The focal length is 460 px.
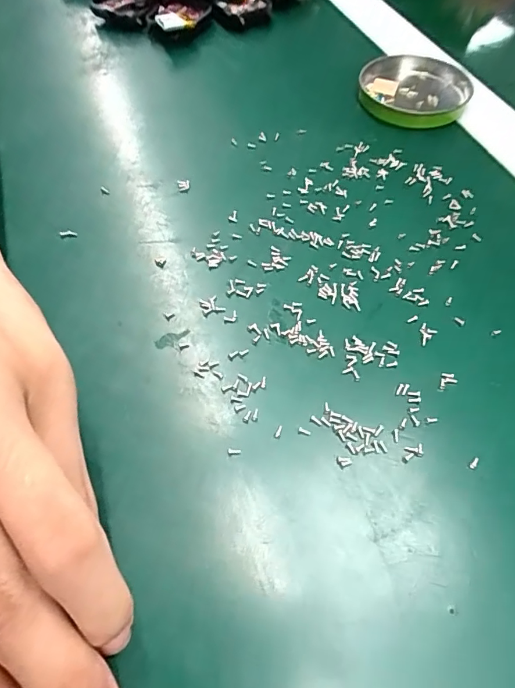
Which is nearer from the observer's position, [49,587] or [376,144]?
[49,587]

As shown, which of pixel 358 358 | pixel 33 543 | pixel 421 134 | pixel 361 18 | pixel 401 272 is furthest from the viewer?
pixel 361 18

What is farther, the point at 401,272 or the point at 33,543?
the point at 401,272

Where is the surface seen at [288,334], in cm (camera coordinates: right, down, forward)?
(1.3, -0.4, 18.8)

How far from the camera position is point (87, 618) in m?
0.11

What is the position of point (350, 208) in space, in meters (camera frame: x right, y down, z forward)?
(0.046, -0.067, 0.227)

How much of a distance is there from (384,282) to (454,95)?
165 mm

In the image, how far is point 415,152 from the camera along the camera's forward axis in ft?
0.82

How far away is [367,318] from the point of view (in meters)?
0.19

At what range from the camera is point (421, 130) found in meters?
0.27

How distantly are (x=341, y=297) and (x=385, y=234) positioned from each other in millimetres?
45

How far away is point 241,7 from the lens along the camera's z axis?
32.9 centimetres

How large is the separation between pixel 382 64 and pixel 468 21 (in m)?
1.15

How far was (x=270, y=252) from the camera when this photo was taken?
0.21 m

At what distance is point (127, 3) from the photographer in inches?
13.56

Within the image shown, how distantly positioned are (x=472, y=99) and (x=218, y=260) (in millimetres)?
183

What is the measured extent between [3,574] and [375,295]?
0.16 m

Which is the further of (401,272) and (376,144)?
(376,144)

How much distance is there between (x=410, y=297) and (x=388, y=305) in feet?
0.03

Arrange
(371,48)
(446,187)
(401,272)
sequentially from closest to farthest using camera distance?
(401,272), (446,187), (371,48)

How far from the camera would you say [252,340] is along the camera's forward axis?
0.615 feet

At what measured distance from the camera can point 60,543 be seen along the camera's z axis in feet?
0.32

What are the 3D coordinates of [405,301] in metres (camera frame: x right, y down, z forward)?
(0.064, -0.018, 0.198)
